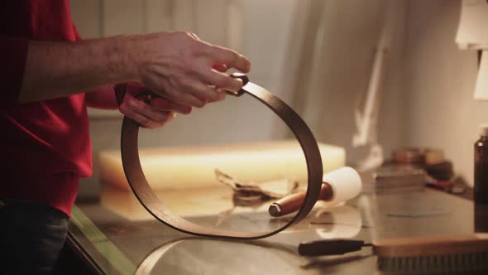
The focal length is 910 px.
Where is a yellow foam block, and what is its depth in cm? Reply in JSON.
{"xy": [218, 158], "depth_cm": 179.0}
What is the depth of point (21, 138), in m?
1.323
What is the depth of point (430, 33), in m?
1.965
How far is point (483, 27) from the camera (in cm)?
163.8
